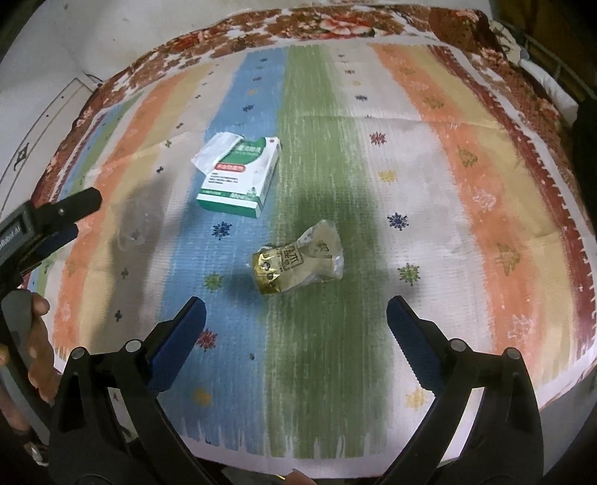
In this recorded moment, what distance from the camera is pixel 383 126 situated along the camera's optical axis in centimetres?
28.1

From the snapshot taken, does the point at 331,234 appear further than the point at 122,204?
No

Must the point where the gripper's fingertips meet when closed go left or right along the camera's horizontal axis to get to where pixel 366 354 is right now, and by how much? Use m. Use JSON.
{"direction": "right", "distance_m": 0.058}

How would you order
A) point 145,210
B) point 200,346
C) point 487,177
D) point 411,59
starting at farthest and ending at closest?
1. point 411,59
2. point 145,210
3. point 487,177
4. point 200,346

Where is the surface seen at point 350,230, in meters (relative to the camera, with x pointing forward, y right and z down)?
(0.225, 0.054, -0.006)

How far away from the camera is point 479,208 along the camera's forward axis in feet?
0.680

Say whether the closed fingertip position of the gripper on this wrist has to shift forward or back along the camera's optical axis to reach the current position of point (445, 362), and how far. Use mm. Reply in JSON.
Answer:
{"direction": "back", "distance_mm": 70}

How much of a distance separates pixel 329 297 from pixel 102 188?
18.69 inches

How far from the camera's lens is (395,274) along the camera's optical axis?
0.646 ft

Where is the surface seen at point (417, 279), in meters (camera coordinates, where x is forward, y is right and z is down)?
(0.191, 0.114, 0.040)

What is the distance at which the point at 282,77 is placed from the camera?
38.2cm

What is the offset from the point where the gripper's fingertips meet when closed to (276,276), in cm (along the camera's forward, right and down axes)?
(6.3, -1.8, -0.3)

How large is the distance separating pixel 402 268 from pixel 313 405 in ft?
0.484

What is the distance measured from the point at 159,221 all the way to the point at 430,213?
330 millimetres

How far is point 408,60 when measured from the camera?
1.250 feet

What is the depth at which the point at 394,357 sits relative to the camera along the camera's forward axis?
16.3 cm

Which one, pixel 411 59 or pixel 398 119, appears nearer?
pixel 398 119

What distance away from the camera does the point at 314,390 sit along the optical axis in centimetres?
16.0

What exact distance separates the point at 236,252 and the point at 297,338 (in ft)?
0.346

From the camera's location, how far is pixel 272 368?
173 millimetres

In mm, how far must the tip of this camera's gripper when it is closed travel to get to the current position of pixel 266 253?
74

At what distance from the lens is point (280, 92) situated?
0.352 metres

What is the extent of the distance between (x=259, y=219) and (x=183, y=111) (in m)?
0.345

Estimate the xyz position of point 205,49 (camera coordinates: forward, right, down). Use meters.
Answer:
(0.578, -0.329, -0.680)

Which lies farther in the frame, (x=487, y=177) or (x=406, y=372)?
(x=487, y=177)

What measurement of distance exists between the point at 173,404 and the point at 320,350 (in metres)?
0.162

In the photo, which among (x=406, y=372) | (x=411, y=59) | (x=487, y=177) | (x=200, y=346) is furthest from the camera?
(x=411, y=59)
